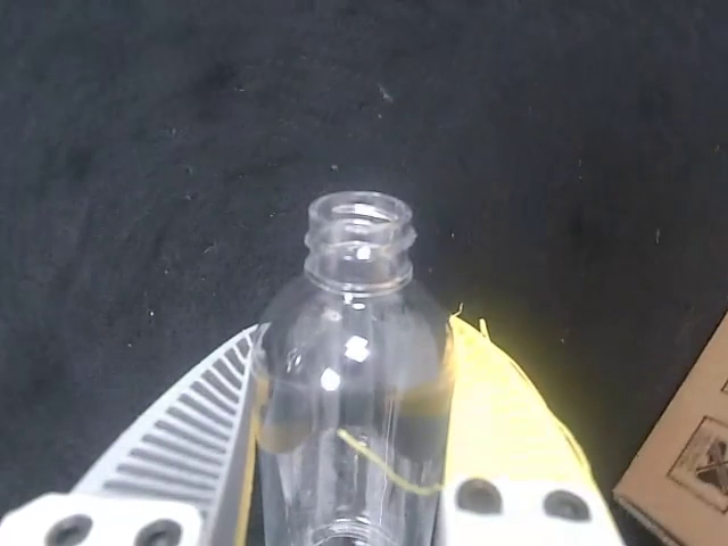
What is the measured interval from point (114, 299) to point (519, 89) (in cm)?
14.0

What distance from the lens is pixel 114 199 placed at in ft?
0.50

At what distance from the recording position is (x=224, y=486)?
0.08 m

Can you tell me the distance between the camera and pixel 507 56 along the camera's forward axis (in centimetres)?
16.2

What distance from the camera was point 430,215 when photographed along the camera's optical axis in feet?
0.53

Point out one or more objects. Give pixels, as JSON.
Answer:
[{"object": "clear capless bottle", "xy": [358, 255]}]

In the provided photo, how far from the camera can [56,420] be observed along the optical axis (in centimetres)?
15.5

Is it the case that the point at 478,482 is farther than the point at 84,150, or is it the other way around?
the point at 84,150

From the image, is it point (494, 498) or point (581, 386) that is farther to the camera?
point (581, 386)

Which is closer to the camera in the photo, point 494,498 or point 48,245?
point 494,498

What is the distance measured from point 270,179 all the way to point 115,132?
0.152 feet

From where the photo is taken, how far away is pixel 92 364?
0.15 metres

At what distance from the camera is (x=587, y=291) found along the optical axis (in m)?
0.17

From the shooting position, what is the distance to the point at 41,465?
0.15m

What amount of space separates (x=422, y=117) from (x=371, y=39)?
0.092 feet

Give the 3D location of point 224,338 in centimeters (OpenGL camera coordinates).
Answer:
(-3.9, -2.2, -15.8)

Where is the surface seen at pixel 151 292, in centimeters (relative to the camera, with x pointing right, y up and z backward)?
(-6.0, -0.8, -15.5)

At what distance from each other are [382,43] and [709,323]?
5.56 inches
